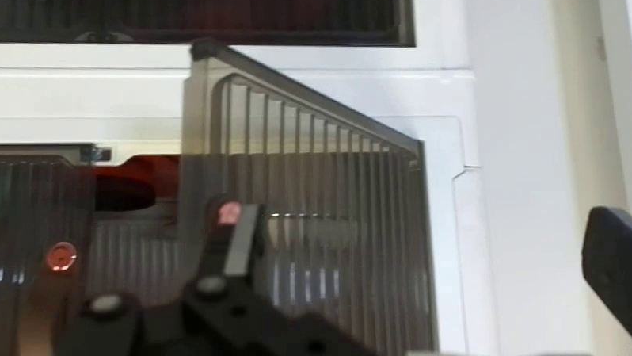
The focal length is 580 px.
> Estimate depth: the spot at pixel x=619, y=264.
14.5 cm.
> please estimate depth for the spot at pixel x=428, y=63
It's about 35.9 cm away.
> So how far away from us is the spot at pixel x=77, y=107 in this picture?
Somewhere near 33.1 cm.
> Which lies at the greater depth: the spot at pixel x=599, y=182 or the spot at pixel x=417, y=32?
The spot at pixel x=599, y=182, I'd say.
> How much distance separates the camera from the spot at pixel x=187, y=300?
Around 11.1 cm.
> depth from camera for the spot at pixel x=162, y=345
Somewhere near 10.9 cm.
